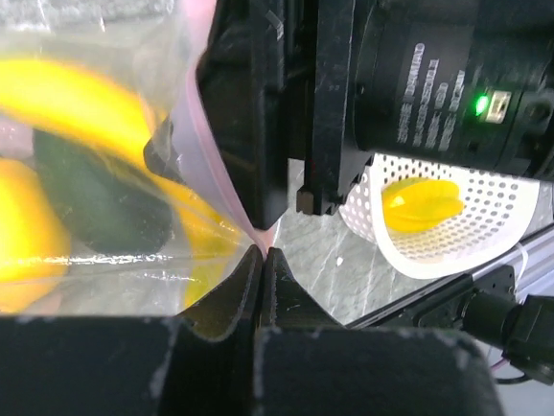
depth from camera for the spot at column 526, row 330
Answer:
Estimated at 40.0 cm.
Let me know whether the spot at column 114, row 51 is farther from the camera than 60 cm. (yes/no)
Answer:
No.
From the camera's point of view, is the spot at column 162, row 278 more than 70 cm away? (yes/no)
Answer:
No.
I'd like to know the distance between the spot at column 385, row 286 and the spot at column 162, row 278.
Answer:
roughly 25.1 cm
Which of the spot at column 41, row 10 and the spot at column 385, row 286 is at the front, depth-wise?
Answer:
The spot at column 41, row 10.
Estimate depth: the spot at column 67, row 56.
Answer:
26.2 cm from the camera.
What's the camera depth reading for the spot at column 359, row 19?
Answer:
Estimated at 10.3 cm.
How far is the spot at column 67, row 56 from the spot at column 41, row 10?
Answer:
I'd say 3.1 cm.
